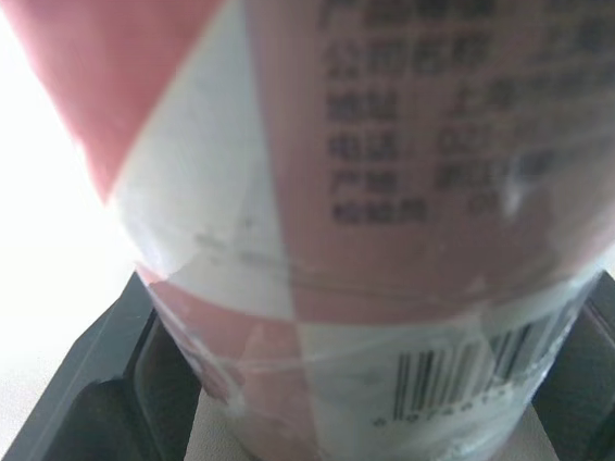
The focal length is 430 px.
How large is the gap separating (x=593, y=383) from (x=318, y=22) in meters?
0.061

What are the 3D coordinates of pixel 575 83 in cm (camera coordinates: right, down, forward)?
(2.4, -1.3, 3.8)

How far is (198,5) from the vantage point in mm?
34

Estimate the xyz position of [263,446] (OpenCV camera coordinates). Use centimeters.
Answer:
(-0.7, 3.2, 6.3)

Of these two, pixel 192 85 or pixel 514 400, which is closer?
pixel 192 85

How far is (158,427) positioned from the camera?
6.2 cm

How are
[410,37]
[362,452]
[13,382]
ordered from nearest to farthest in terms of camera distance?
[410,37] < [362,452] < [13,382]

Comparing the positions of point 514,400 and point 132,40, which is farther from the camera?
point 514,400

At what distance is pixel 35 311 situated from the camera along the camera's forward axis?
112mm

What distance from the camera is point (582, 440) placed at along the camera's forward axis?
61mm

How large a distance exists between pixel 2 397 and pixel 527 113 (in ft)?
0.369

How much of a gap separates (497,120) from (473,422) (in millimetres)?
41

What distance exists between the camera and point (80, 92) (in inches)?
1.70

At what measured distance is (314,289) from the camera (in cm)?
4.9

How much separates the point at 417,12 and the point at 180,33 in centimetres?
2.0

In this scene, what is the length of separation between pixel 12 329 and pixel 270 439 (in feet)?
0.274

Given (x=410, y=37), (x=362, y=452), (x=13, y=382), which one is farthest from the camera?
(x=13, y=382)

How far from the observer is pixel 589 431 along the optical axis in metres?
0.060

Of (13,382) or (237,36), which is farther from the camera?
(13,382)

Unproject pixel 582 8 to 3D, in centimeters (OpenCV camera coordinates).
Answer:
(2.3, -1.8, 3.4)

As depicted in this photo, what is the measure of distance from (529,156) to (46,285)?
12.5 centimetres

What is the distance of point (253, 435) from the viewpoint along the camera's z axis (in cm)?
6.3

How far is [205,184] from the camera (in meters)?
0.044
